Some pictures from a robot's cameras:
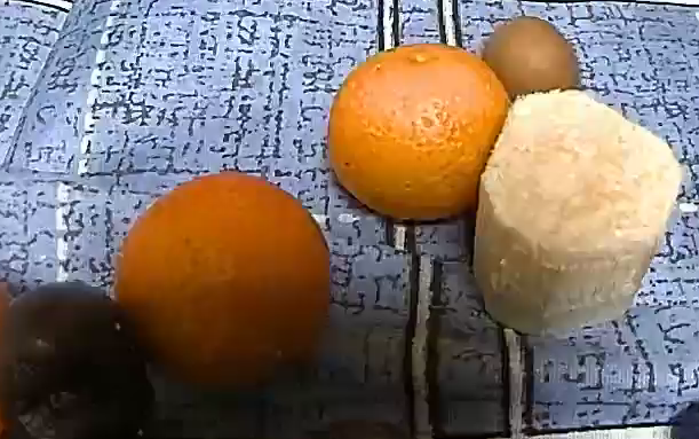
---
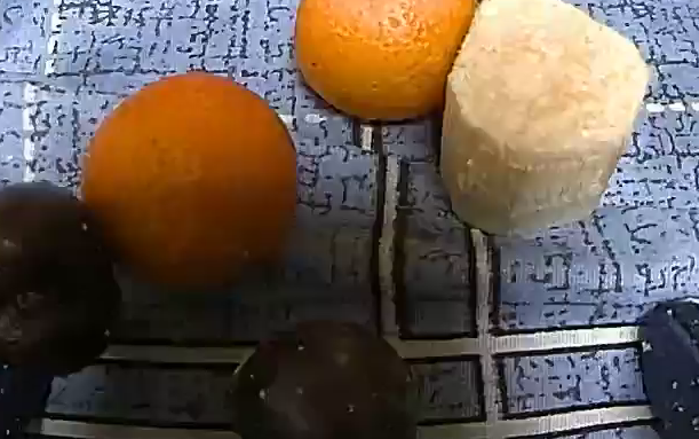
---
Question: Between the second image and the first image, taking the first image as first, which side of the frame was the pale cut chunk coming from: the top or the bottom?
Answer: the bottom

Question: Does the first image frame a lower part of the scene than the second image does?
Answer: no

